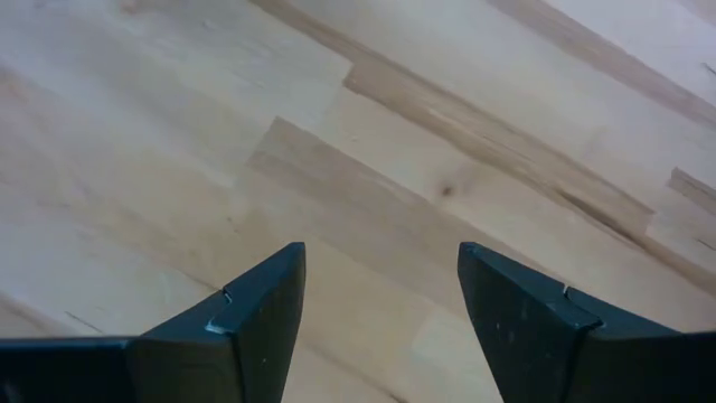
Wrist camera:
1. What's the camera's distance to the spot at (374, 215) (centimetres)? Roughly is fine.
That's 18 cm.
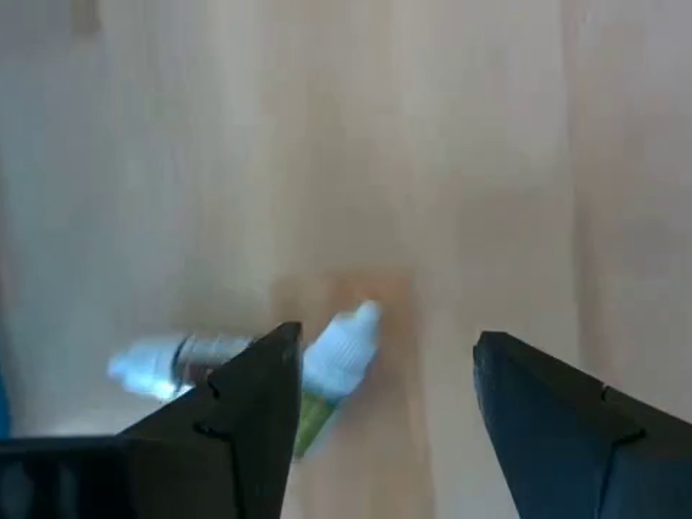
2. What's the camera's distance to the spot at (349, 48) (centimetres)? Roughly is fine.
That's 14 cm.
